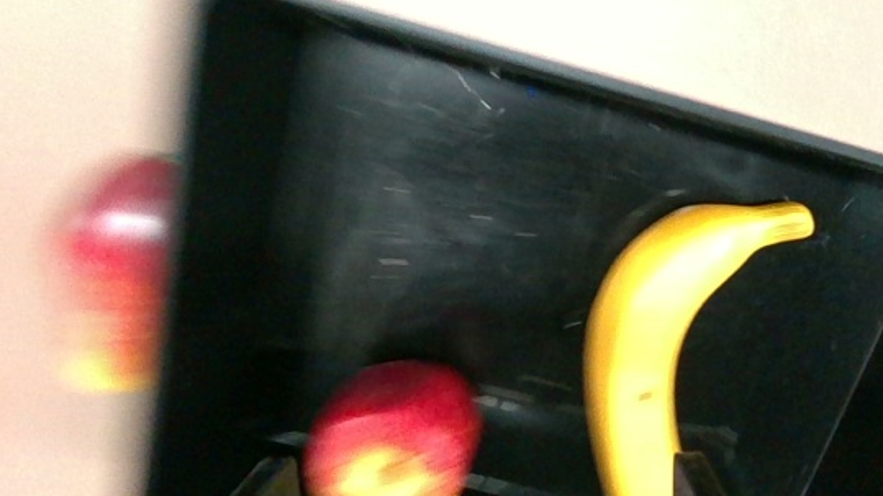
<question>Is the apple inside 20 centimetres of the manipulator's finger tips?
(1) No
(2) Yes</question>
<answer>2</answer>
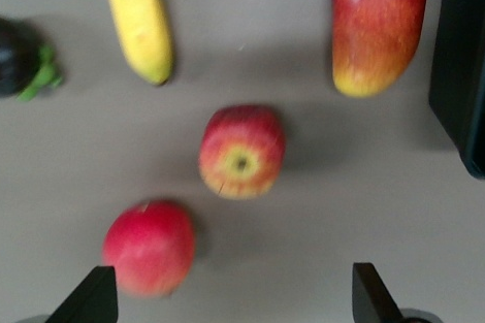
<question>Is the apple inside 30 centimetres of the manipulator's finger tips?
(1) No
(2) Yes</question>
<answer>2</answer>
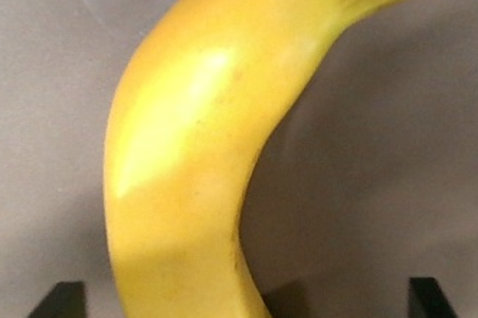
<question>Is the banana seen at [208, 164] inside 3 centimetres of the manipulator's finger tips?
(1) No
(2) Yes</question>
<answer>1</answer>
